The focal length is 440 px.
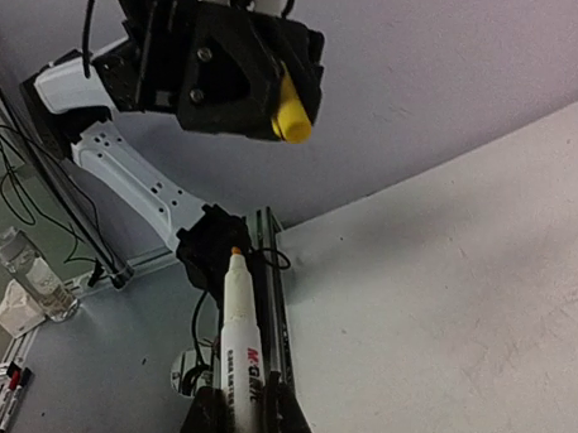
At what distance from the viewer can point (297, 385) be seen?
481 millimetres

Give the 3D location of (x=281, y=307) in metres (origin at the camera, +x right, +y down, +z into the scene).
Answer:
(-0.009, 0.126, 0.595)

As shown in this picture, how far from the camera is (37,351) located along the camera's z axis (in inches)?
28.37

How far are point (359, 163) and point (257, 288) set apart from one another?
0.275 meters

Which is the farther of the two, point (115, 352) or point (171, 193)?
point (115, 352)

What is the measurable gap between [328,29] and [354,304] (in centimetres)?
39.4

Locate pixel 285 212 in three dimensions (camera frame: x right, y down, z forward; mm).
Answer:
(-7, -7, 760)

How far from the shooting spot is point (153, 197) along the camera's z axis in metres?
0.523

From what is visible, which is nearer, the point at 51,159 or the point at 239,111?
the point at 239,111

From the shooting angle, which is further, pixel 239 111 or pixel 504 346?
pixel 504 346

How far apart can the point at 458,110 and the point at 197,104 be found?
60.6 cm

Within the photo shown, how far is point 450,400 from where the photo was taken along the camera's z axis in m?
0.391

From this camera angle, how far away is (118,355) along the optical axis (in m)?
0.632

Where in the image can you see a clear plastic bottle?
(24, 266)

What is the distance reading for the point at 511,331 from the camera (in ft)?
1.375

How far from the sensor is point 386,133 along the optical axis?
2.302 ft

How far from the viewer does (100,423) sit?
52.2 cm

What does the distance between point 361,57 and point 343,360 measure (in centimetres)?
43.6
